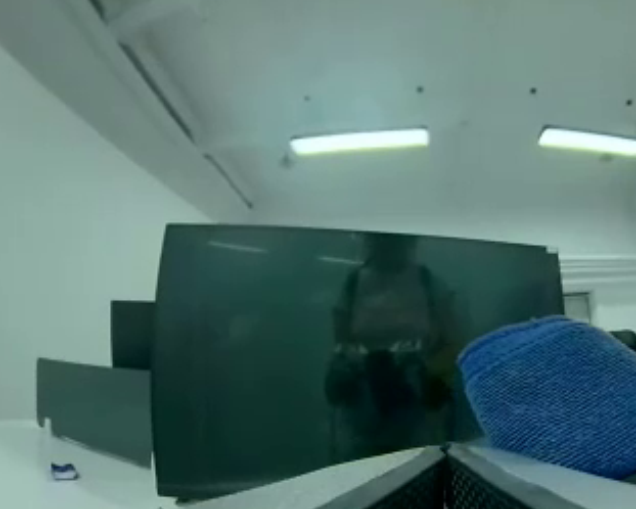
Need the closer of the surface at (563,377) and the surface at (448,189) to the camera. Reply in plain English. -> The surface at (563,377), it seems.
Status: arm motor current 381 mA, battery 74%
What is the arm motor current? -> The arm motor current is 381 mA.
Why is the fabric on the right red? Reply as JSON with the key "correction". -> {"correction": "The fabric on the right is blue, not red."}
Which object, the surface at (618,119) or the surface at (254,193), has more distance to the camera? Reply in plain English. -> Farther: the surface at (254,193)
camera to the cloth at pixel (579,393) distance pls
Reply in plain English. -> It's 0.07 metres away.
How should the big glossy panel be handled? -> Hold it steadily by its edges and avoid dragging anything rough across its shiny surface.
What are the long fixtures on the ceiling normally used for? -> They are used to light up the room.
